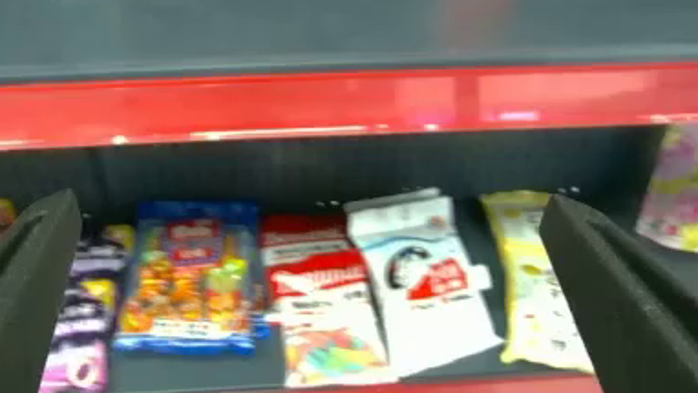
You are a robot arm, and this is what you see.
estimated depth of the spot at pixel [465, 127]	16.3in
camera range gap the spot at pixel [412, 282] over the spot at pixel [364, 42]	12.8in
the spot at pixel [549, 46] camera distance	16.6in
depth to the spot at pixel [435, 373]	27.6in
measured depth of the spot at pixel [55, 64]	14.5in
